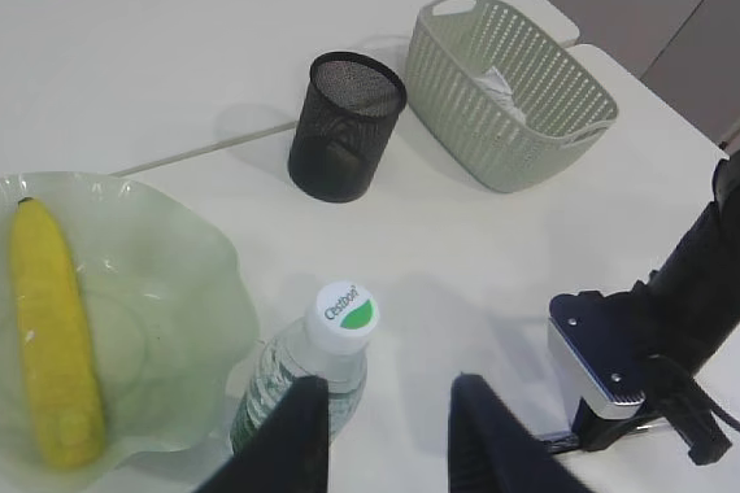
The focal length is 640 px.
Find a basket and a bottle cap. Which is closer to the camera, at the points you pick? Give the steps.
Basket: at (509, 152), depth ~ 61.3 cm
Bottle cap: at (342, 319), depth ~ 28.4 cm
Depths: 28.4 < 61.3
Answer: bottle cap
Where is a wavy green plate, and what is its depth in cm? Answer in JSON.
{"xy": [172, 314], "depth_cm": 44.9}
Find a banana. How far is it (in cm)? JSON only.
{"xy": [56, 345], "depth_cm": 37.8}
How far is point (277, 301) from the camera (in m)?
0.493
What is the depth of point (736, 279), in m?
0.370
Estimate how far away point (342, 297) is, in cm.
29.1
